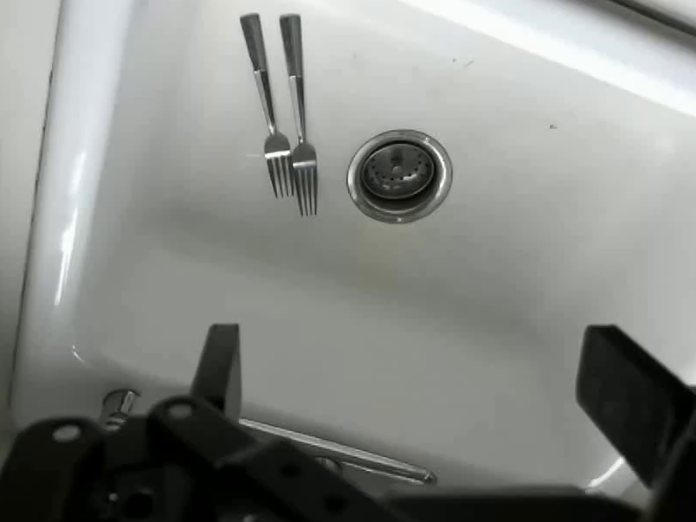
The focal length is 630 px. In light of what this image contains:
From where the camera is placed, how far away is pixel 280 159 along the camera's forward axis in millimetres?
684

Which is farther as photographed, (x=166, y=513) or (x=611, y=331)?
(x=611, y=331)

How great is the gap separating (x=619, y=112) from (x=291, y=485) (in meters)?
0.668

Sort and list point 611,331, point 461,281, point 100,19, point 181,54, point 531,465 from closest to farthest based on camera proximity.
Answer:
point 611,331 → point 100,19 → point 181,54 → point 531,465 → point 461,281

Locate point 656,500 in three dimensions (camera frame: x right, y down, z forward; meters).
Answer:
(0.041, 0.032, 0.089)

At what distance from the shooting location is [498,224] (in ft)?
2.436

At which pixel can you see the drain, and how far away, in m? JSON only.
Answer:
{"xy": [398, 175], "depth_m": 0.710}

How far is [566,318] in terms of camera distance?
80.1cm

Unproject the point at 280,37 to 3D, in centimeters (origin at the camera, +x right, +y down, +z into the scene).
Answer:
(-6.7, -21.6, 61.4)

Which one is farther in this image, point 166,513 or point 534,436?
point 534,436

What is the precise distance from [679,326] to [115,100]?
57.6 centimetres

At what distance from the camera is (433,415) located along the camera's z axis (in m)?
0.714

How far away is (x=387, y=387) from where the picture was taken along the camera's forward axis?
0.721 m

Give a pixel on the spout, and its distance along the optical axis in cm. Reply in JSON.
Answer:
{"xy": [348, 457], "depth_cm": 64.0}

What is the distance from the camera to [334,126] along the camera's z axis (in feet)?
2.200

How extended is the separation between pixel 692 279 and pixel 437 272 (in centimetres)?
25.9

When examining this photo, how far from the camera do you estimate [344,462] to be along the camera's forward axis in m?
0.639

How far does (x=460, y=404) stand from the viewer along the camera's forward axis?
2.441 feet

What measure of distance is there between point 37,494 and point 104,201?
492mm
